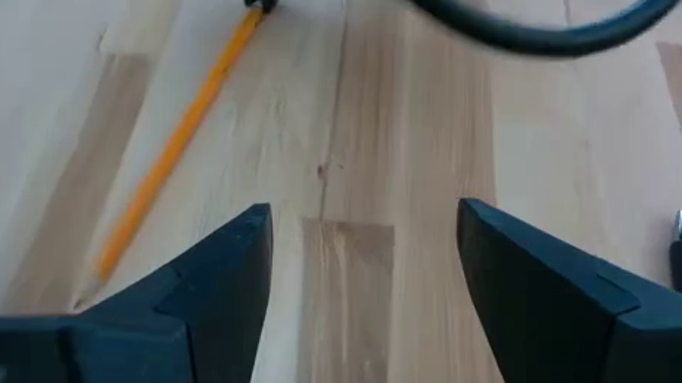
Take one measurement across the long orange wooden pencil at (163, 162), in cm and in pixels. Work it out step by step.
True size ≈ 17.1 cm
Endpoints: (82, 302), (254, 9)
Size in the image = √((254 - 82)² + (302 - 9)²) = 340 px
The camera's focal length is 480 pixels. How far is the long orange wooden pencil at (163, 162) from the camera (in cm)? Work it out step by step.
Distance from the camera = focal length · true size / size in the image = 480 · 17.1 / 340 = 24.1 cm
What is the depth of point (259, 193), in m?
0.22
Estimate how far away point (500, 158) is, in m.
0.22
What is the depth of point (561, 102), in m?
0.23
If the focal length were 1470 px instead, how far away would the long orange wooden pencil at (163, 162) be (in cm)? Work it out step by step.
Distance from the camera = focal length · true size / size in the image = 1470 · 17.1 / 340 = 73.9 cm
